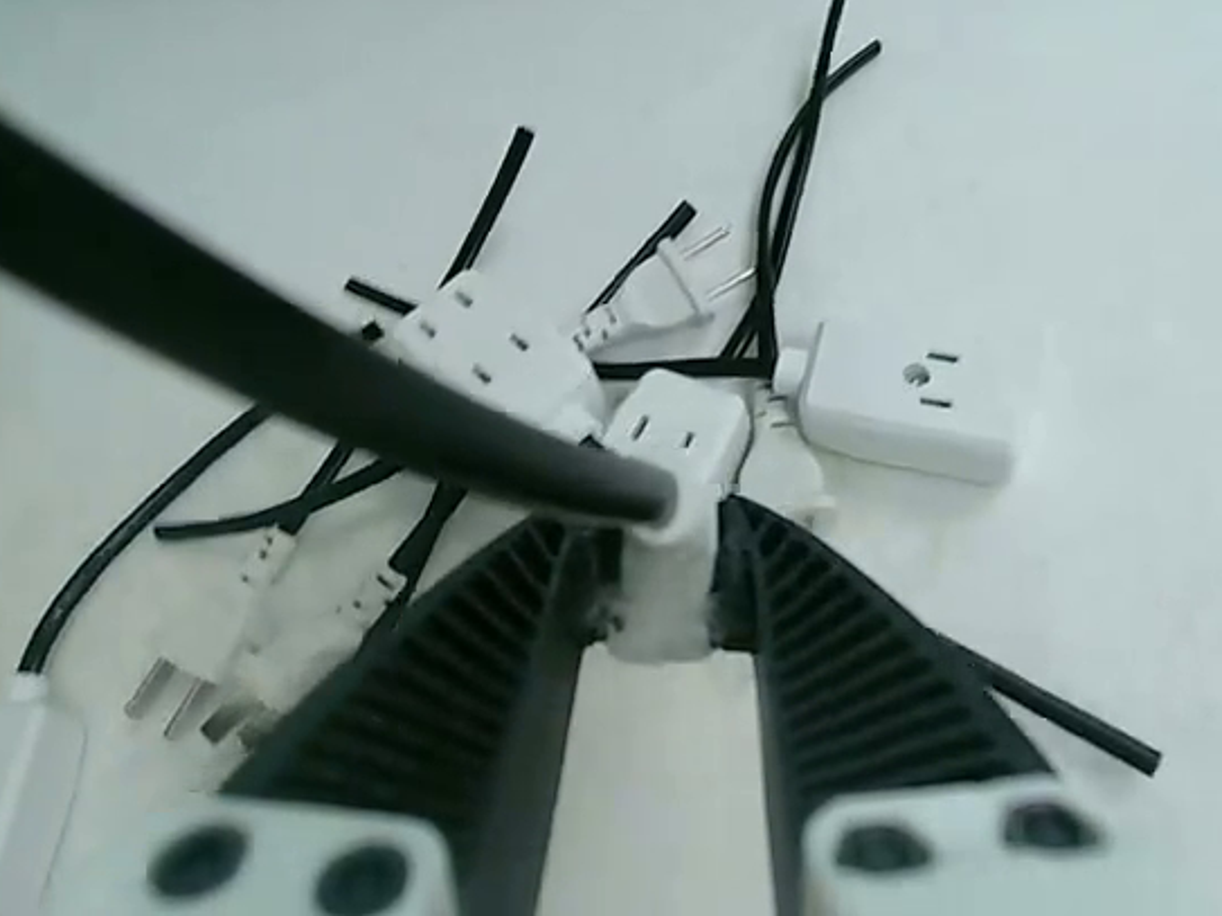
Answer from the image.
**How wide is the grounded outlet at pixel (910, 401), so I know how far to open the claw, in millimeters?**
34 mm

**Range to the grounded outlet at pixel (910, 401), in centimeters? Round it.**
24 cm

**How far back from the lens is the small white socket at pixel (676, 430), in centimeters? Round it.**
24 cm

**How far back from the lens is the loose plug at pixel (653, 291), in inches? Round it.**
11 in

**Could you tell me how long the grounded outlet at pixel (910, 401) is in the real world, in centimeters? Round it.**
6 cm

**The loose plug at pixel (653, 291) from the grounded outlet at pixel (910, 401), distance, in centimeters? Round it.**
8 cm

